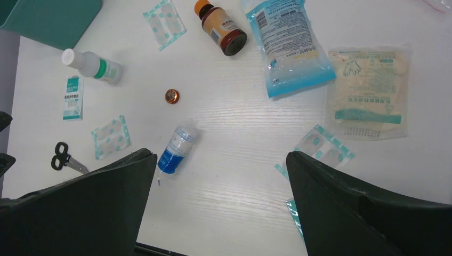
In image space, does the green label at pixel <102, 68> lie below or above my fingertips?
Above.
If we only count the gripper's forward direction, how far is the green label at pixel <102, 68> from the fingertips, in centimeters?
26.4 cm.
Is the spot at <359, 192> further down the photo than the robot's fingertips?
Yes.
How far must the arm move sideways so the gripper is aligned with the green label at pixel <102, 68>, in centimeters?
Left by 21.8 cm.
